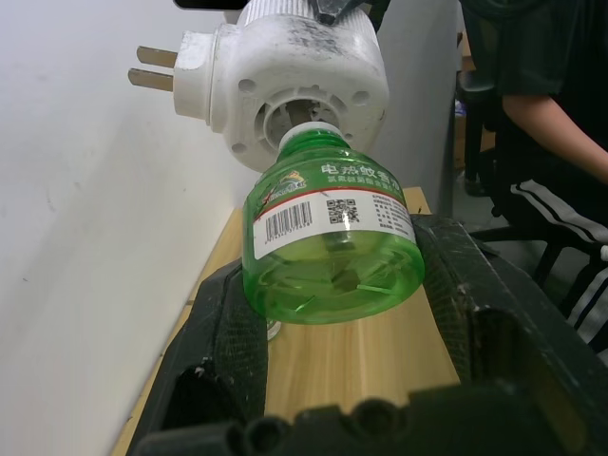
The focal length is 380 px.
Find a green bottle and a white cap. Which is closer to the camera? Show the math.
Green bottle: pixel (343, 244), depth ≈ 7.4 cm
White cap: pixel (309, 125), depth ≈ 10.2 cm
Depths: 7.4 < 10.2
Closer to the camera: green bottle
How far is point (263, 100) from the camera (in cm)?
11.3
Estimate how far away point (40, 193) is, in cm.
27.1
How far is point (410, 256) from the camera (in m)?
0.079
